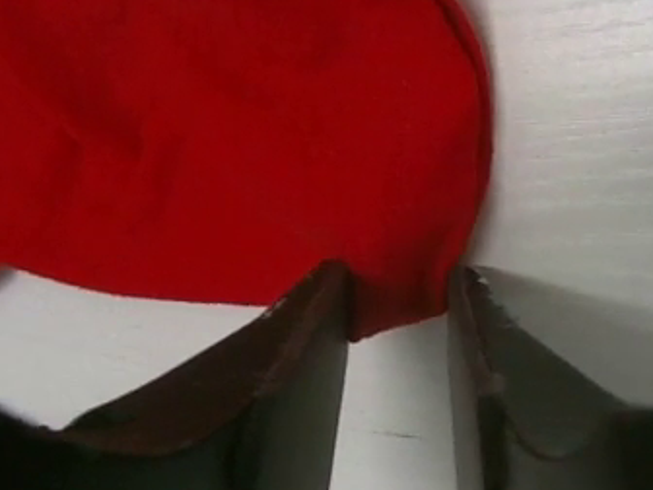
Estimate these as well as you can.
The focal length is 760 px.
How far is the red t-shirt seen at (x=98, y=37) from where the picture was taken, in centimetres? No need to be exact.
17 cm

What's the distance to the point at (x=622, y=41) from the camera position, in centimetres? No need to be exact.
12 cm

How far does the point at (x=53, y=279) lie from the point of view of this shot, in centimetres? No need to be exact.
21 cm

Distance of the point at (x=453, y=113) from the lens, in centimetres? No need to be exact.
13 cm

Give me the direct distance from the point at (x=622, y=41) to the red t-shirt seen at (x=98, y=37). (Unit: centimetres) No need to be exact.
11 cm

How much distance separates the camera from the point at (x=177, y=234), in centimetres? No need to be exact.
18 cm

